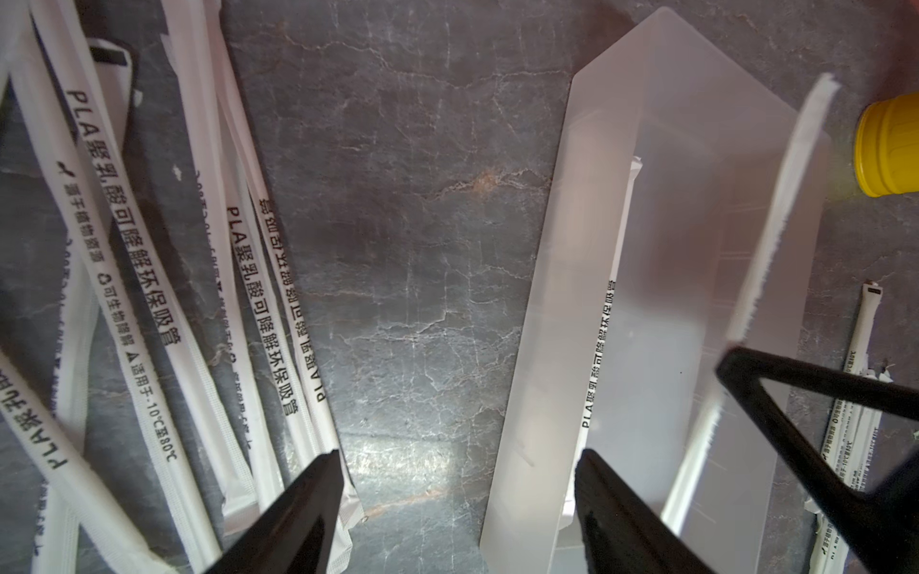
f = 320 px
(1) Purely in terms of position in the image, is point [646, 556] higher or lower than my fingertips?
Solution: Lower
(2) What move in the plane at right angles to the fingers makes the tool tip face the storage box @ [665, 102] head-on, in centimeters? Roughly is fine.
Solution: 14 centimeters to the right; 9 centimeters up
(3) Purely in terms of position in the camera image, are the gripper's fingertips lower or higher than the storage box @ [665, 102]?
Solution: Lower
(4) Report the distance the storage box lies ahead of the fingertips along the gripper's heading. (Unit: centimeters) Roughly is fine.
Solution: About 18 centimeters
